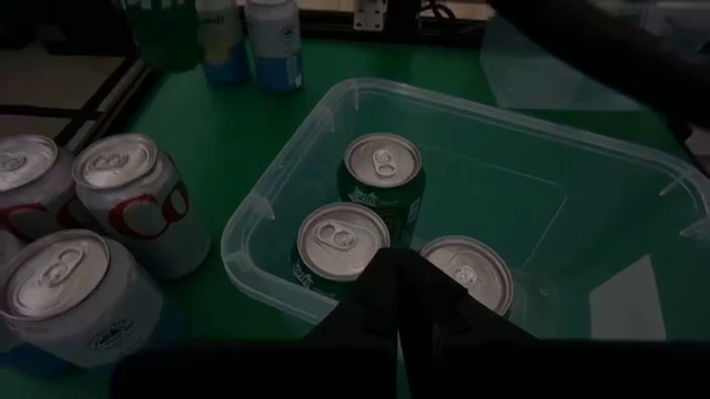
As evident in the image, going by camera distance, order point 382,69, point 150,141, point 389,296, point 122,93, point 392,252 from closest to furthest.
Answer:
point 389,296
point 392,252
point 150,141
point 122,93
point 382,69

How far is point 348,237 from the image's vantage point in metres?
0.22

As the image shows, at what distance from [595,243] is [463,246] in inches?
5.09

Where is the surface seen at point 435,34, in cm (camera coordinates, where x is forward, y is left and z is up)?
(60.1, -13.0, 28.4)

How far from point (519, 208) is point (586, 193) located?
0.05m

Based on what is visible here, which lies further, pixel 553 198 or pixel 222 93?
pixel 222 93

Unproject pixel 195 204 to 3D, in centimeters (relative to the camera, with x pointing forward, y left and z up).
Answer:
(38.6, 17.5, -0.1)

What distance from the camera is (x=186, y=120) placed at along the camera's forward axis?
47.0 cm

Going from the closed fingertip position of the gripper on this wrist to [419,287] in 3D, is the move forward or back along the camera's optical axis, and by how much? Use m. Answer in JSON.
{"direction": "back", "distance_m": 0.033}

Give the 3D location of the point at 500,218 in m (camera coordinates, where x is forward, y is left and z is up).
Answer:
(0.309, -0.123, -0.013)

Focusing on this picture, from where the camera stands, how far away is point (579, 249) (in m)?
0.29

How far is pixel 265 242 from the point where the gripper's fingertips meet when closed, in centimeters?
11.1

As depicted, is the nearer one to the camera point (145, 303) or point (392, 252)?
point (392, 252)

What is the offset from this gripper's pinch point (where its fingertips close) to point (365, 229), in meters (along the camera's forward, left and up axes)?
(0.114, 0.005, 0.003)

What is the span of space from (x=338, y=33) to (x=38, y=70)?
2.29 m

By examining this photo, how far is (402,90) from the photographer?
10.79 inches

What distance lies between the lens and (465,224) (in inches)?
12.74

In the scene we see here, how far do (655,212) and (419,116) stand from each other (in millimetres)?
168

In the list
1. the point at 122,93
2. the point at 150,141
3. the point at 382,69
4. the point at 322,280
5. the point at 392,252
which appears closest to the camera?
the point at 392,252

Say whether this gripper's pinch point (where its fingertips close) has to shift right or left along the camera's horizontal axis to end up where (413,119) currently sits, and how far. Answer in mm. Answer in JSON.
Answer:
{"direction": "right", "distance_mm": 33}

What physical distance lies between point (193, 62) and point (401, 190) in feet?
0.93

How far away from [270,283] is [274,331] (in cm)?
15.5

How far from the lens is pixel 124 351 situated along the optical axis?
227 mm

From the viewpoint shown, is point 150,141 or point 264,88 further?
point 264,88

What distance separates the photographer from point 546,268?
323mm

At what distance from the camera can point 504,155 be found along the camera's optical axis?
27.3 centimetres

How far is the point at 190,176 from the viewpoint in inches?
16.10
